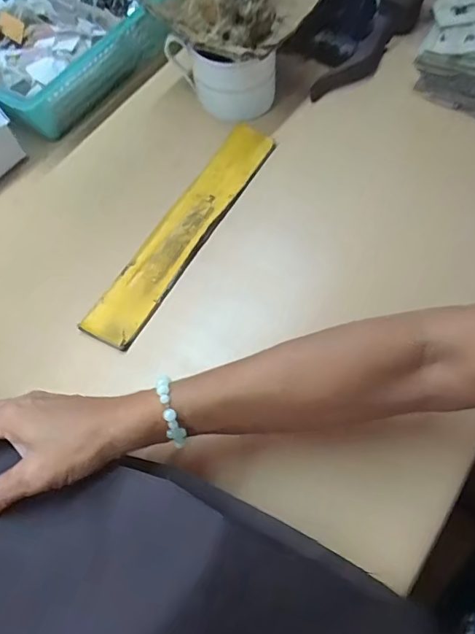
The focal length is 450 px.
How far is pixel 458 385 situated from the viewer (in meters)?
0.259

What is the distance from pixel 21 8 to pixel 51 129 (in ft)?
0.486

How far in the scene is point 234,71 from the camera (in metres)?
0.487

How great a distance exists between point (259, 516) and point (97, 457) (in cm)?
10.8

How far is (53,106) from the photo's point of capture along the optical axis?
1.609ft

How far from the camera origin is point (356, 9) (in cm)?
57.7

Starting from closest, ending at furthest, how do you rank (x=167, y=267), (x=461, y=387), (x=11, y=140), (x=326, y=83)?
(x=461, y=387) < (x=167, y=267) < (x=11, y=140) < (x=326, y=83)

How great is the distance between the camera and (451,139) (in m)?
0.526

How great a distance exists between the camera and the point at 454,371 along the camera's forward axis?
0.259m

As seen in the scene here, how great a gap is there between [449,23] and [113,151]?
1.176 ft

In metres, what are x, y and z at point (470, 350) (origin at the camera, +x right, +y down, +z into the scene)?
(0.137, 0.021, 0.252)

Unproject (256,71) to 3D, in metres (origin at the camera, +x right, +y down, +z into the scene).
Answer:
(0.023, -0.232, 0.498)

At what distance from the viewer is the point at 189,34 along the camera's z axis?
1.532ft

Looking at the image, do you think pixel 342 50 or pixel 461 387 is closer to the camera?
pixel 461 387

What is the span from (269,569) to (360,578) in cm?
6.2

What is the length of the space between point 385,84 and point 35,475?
0.531 meters

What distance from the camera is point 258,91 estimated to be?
1.676 feet

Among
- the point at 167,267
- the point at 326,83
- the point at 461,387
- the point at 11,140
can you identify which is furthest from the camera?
the point at 326,83

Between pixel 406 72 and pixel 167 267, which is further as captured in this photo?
pixel 406 72

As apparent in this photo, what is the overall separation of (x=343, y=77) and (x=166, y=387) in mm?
421

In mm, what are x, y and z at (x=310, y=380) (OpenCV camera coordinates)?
(47, 42, 275)

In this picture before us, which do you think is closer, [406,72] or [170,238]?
[170,238]

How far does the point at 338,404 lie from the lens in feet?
0.905
